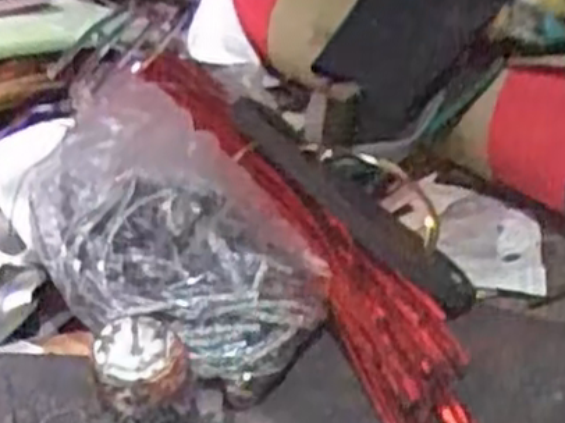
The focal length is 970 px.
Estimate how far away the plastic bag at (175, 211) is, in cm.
81.7
